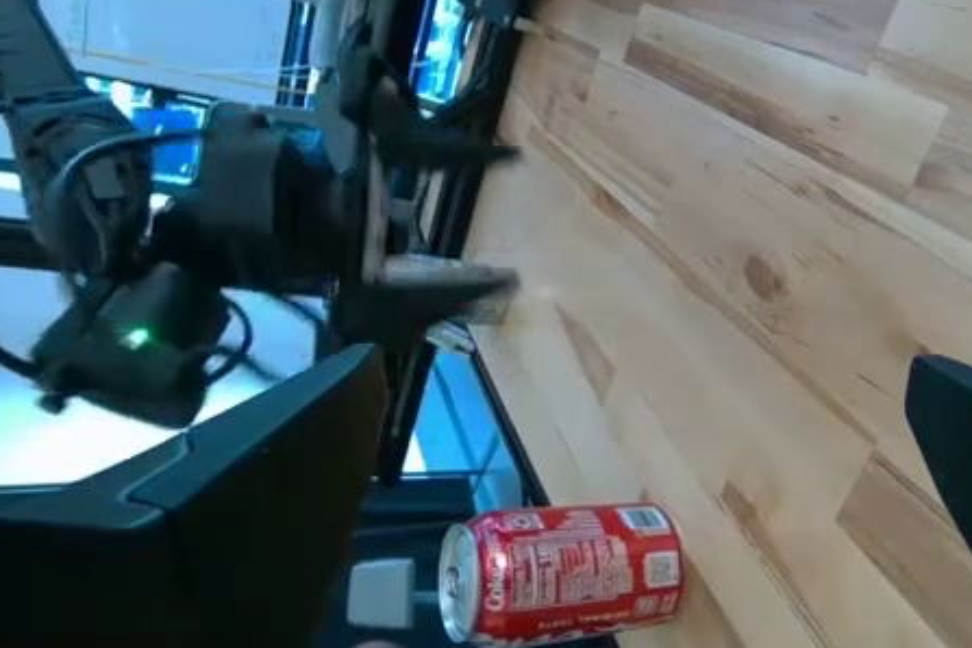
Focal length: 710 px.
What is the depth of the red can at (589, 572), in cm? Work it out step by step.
Physical size: about 12.9 cm
Opposite edges: (440, 584), (681, 566)
Apparent size = sqrt((681 - 440)^2 + (584 - 566)^2) = 242 px
Distance from the camera = focal length * physical size / apparent size = 710 * 12.9 / 242 = 37.8 cm
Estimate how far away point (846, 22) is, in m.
0.336
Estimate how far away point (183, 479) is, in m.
0.063
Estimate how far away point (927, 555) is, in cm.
26.7
